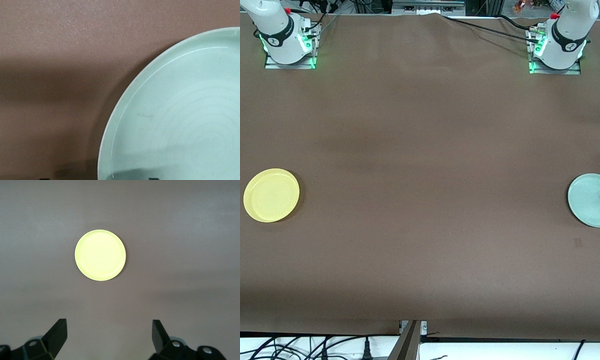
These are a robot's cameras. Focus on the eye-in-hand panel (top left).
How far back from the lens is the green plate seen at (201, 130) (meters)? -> 0.166
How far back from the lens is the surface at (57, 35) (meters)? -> 0.132
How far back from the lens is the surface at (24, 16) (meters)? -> 0.125
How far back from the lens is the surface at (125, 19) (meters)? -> 0.139
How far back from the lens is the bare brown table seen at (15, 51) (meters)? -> 0.128
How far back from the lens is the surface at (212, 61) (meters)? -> 0.156
